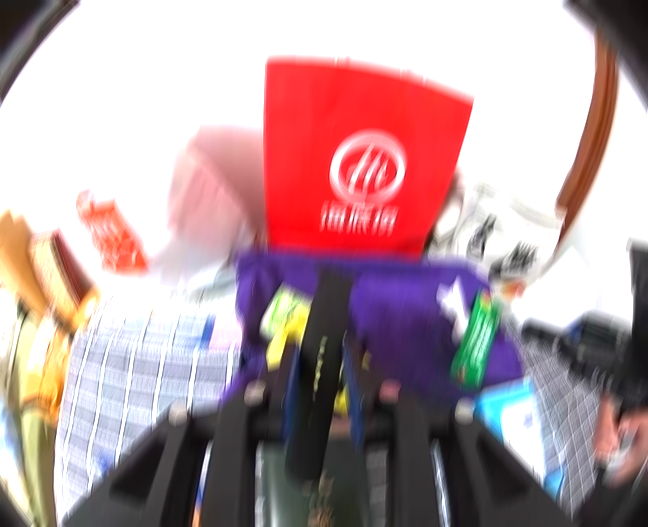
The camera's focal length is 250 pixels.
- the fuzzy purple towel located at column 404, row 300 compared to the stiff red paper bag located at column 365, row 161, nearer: the stiff red paper bag
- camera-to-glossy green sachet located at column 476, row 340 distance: 27.0 cm
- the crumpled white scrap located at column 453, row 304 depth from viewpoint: 30.5 cm
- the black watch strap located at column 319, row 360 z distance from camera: 11.6 cm
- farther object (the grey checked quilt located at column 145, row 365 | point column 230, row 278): point column 230, row 278
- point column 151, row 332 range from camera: 25.1 cm
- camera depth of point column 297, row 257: 32.1 cm
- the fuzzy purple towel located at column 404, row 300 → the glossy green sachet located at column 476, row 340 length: 11.6 cm
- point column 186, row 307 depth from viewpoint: 28.4 cm
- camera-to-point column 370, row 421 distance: 7.1 cm
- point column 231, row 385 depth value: 19.7 cm
